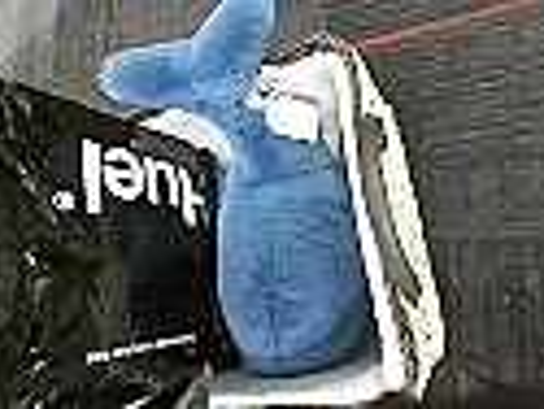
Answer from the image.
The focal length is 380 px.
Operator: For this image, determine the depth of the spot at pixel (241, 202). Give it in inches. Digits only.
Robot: 15.3
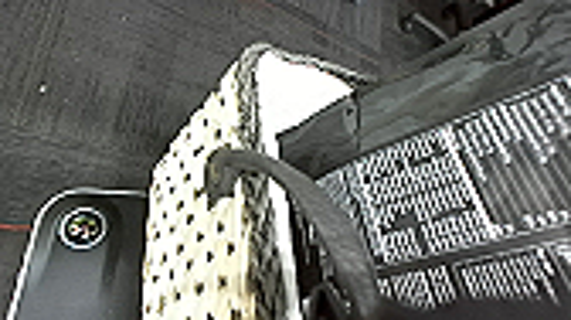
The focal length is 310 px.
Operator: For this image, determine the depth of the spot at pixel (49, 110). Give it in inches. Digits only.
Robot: 24.0
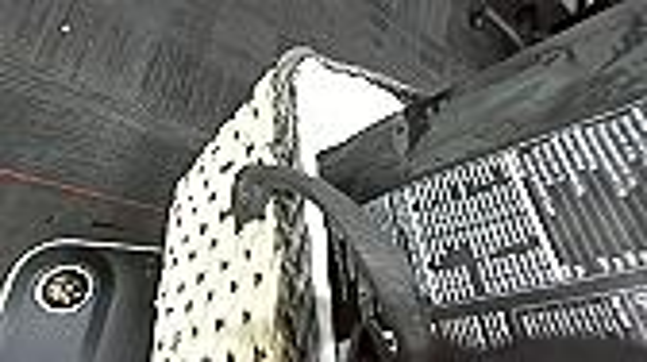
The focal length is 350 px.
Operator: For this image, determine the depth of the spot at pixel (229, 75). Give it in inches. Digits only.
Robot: 31.3
